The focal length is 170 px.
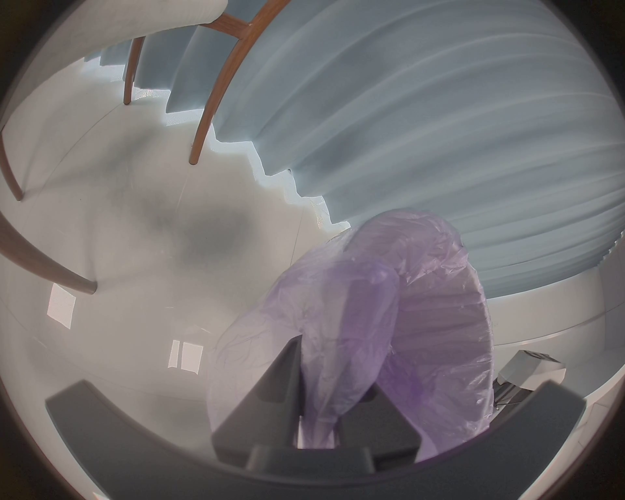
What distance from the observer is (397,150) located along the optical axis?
0.410 m

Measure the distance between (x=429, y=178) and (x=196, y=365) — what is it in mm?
874

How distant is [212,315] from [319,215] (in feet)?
1.936

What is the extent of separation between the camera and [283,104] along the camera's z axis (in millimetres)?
399

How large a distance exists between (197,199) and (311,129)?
36.8 cm

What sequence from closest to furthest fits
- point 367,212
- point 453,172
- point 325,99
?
point 325,99 → point 453,172 → point 367,212

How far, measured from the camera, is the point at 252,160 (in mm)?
557

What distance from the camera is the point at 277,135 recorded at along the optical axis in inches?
18.20

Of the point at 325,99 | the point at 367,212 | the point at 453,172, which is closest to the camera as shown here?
the point at 325,99

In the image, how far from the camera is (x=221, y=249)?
433 mm

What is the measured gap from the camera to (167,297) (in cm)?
31.0

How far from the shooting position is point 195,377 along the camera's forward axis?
0.982ft

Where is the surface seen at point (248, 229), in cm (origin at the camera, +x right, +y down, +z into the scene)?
(-20.1, -6.7, 50.6)

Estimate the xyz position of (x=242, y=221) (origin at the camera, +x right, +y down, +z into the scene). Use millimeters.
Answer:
(-218, -91, 495)

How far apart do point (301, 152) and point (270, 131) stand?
0.130 metres

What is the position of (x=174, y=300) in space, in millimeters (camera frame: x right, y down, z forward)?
(-327, 117, 322)

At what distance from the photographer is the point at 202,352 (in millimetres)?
333

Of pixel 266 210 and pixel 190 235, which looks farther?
pixel 266 210

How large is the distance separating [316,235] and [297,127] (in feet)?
1.413

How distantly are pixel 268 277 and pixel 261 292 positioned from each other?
54 mm

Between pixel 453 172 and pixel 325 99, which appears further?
pixel 453 172

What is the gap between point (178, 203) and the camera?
1.196 ft
